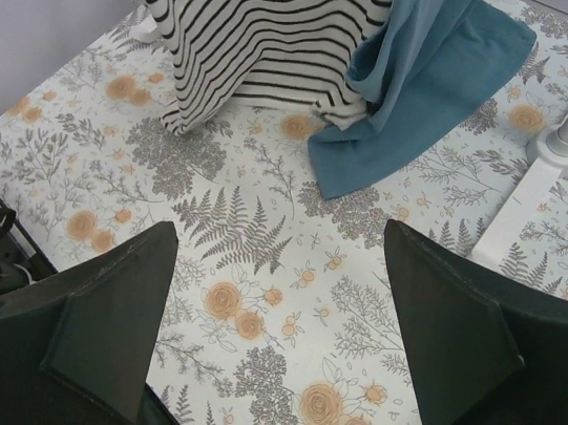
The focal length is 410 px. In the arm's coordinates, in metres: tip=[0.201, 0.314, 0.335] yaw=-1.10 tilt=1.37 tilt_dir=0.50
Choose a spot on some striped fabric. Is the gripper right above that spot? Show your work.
Striped fabric: pixel (264, 7)
Spot straight below the gripper: (327, 341)
Error right in the image ≈ -0.040 m
Error up in the image ≈ 0.294 m
Image right, in the arm's axes = (cos(yaw), sin(yaw)) = (cos(-1.10), sin(-1.10)) = (0.454, -0.891)
Image up, in the arm's axes = (-sin(yaw), cos(yaw)) = (0.891, 0.454)
Move = error right * image right + error up * image up = -0.040 * (0.454, -0.891) + 0.294 * (0.891, 0.454) = (0.244, 0.169) m
Goal = tip + move = (0.201, 0.314) + (0.244, 0.169) = (0.445, 0.483) m
Length of the move = sqrt(0.244^2 + 0.169^2) = 0.297 m
Lined up (within 0.02 m)? 0.297 >= 0.02, so no
